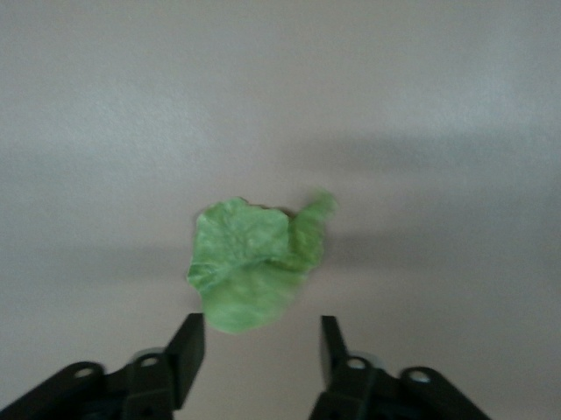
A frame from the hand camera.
<question>Locate the wrinkly green lettuce leaf and estimate the distance from the camera (metres).</question>
<answer>(254,263), 0.30 meters</answer>
<question>Checking: how far is point (380,220) from my camera right now? Round it.</question>
<answer>approx. 0.30 meters</answer>
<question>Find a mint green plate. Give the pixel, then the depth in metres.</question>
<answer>I can't spot any mint green plate.</answer>
<question>Can you tell how far point (341,266) is from the camera? Round it.</question>
<answer>approx. 0.31 meters</answer>
